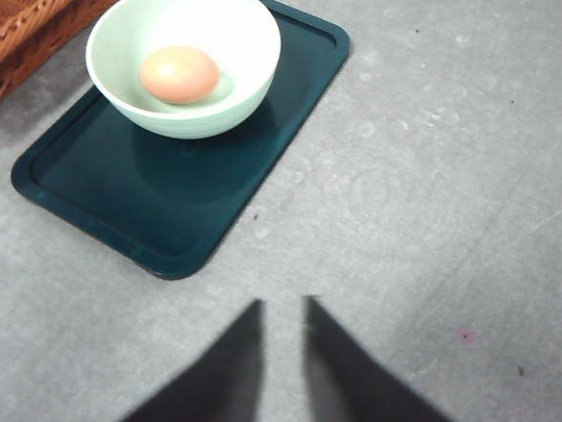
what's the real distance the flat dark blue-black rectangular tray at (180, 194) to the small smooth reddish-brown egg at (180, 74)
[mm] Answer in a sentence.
The straight-line distance between the flat dark blue-black rectangular tray at (180, 194) and the small smooth reddish-brown egg at (180, 74) is 87 mm.
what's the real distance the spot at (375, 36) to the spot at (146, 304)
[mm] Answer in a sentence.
The straight-line distance between the spot at (375, 36) and the spot at (146, 304) is 303 mm.
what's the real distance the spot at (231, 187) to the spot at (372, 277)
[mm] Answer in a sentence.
The straight-line distance between the spot at (231, 187) and the spot at (372, 277) is 119 mm.
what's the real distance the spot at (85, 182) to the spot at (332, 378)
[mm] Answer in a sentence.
The straight-line distance between the spot at (85, 182) and the spot at (332, 378) is 288 mm.
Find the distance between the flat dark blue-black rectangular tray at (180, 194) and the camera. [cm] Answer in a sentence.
The range from the camera to the flat dark blue-black rectangular tray at (180, 194) is 31.7 cm.
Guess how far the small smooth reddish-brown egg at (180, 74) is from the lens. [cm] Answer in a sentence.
The distance between the lens and the small smooth reddish-brown egg at (180, 74) is 31.6 cm.
